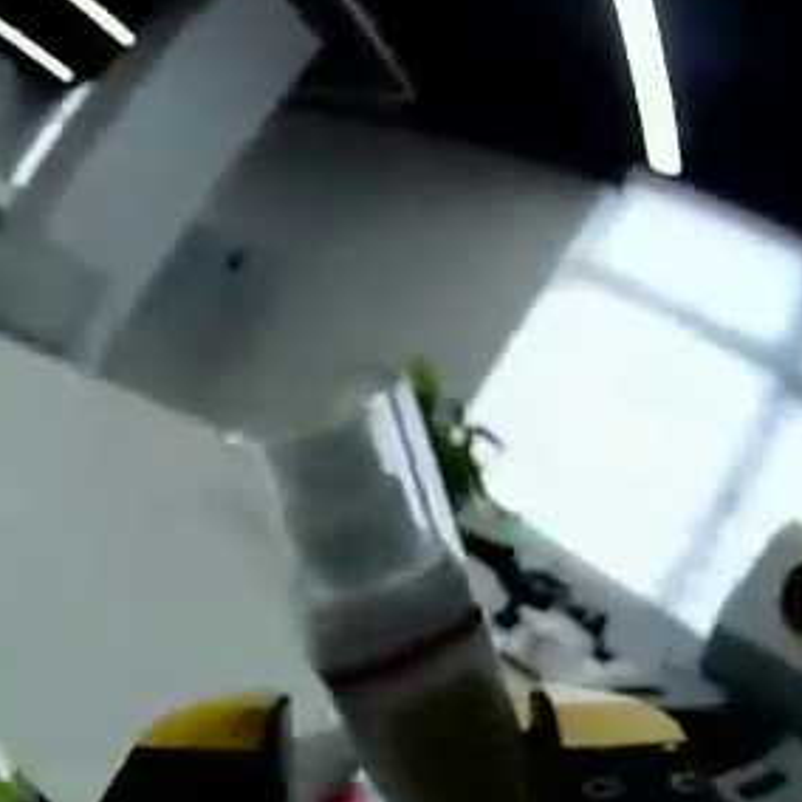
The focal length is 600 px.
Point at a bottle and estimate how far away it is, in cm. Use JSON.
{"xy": [399, 633], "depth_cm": 8.3}
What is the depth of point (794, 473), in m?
1.970
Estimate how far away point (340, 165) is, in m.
3.040
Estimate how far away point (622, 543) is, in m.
2.192
